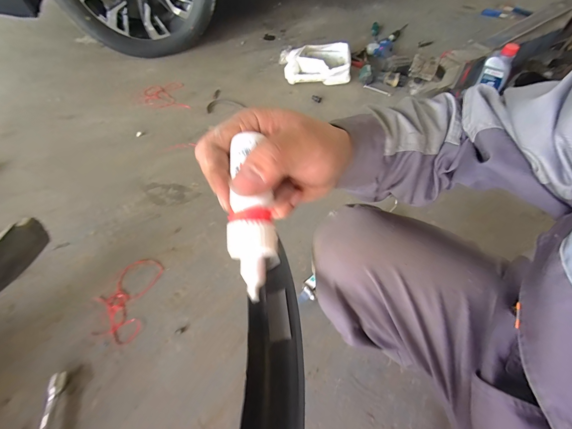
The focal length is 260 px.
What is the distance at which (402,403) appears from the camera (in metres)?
0.561

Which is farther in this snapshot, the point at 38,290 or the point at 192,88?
the point at 192,88

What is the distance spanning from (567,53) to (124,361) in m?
2.298

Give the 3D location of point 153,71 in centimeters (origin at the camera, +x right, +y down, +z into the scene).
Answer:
(-64.1, -69.3, 128.2)

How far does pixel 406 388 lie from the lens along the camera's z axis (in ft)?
1.889

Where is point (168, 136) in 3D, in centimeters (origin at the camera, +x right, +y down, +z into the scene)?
(-45.6, -30.2, 102.7)

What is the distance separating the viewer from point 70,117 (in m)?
1.091

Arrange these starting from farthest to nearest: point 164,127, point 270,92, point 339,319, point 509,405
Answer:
point 270,92, point 164,127, point 339,319, point 509,405

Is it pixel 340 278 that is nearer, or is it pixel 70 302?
pixel 340 278

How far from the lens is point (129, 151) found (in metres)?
0.989

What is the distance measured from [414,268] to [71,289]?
2.729 feet

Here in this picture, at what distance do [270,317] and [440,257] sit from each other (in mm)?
208

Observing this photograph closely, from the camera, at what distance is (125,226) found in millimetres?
816

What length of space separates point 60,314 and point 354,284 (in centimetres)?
76.5

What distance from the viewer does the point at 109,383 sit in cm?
58.8

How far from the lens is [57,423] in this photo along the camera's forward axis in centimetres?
53.8

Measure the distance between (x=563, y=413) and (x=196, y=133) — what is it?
1.096 metres

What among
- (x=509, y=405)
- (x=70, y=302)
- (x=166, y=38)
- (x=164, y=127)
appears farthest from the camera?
(x=166, y=38)

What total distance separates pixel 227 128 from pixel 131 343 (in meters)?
0.670

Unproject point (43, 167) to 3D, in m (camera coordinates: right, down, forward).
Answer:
(-0.849, -0.166, 0.929)

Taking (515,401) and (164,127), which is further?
(164,127)

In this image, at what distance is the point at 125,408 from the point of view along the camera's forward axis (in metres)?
0.562

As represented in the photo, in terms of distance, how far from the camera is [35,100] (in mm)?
1176
